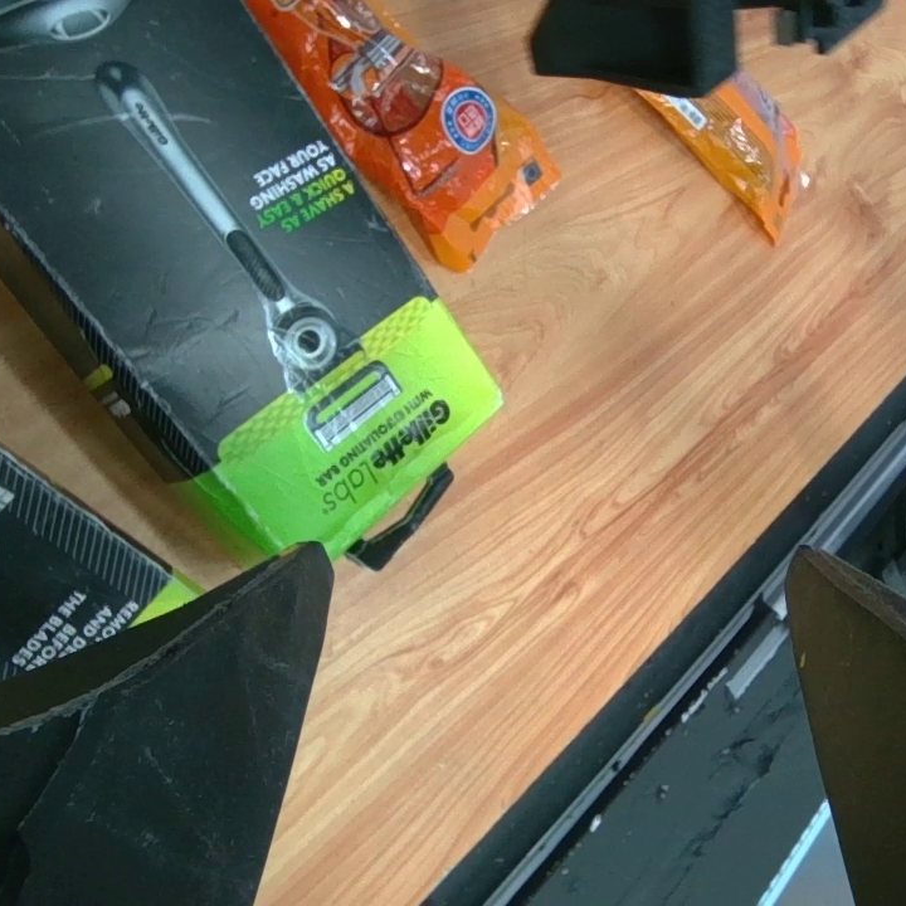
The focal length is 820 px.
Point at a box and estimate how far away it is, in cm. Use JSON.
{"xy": [111, 136], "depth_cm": 22.1}
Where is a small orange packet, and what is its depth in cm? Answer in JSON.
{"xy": [731, 123], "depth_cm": 43.3}
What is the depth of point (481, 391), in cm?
29.2
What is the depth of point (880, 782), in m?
0.106
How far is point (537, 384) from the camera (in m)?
0.372
